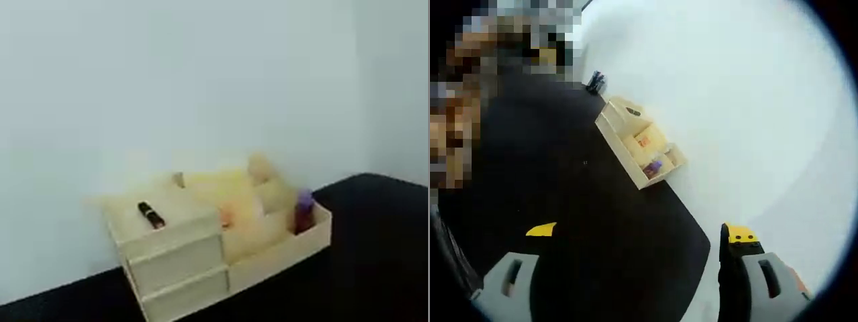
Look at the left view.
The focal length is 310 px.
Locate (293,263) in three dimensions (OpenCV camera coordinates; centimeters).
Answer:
(13.2, 16.8, 47.4)

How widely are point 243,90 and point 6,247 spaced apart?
1.811ft

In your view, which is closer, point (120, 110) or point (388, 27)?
point (120, 110)

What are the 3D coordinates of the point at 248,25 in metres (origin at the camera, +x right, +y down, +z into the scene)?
(0.070, -0.285, 0.593)

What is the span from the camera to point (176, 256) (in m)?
0.37

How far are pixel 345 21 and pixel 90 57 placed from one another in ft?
2.13

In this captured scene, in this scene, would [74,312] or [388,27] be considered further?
[388,27]

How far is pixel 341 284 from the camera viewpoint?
40.5 centimetres

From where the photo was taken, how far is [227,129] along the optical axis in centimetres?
61.3

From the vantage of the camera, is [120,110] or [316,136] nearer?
[120,110]

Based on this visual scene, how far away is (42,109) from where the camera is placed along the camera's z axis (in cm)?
44.7

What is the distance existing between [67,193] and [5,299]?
0.857 ft

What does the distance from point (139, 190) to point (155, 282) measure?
0.685 feet

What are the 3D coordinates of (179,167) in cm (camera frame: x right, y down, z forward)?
(-6.6, 1.1, 58.0)

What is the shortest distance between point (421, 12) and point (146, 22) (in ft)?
2.06

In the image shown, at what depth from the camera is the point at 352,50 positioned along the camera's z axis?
2.452 ft

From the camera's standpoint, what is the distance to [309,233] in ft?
1.56

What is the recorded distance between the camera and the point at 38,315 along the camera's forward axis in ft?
1.36

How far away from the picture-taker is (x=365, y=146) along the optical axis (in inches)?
32.69

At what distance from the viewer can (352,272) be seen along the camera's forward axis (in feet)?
1.39

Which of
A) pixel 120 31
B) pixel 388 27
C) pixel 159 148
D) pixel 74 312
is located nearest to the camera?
pixel 74 312

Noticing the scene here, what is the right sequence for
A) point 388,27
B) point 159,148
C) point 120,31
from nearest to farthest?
point 120,31, point 159,148, point 388,27

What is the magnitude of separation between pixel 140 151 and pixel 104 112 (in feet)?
0.32
